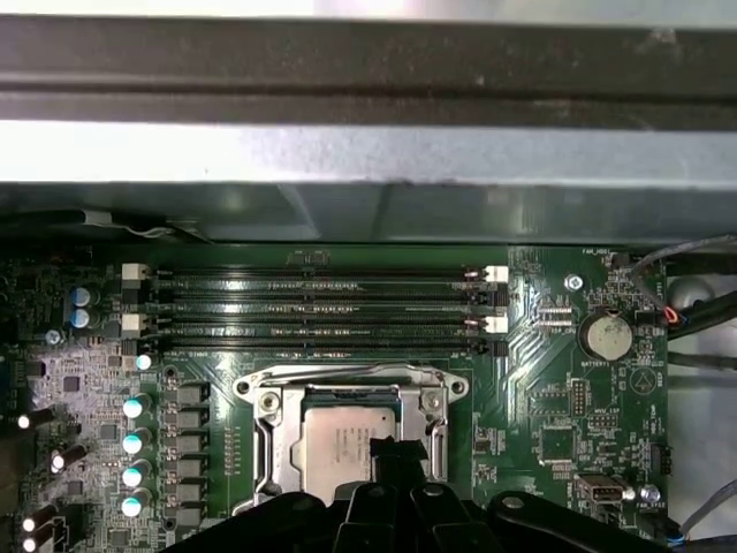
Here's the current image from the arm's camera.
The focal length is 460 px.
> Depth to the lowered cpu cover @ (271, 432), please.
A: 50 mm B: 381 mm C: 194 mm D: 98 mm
C
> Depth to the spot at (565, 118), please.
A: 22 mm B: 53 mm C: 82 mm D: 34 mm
B
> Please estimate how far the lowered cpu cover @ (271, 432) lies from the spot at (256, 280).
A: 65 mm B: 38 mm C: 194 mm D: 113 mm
A
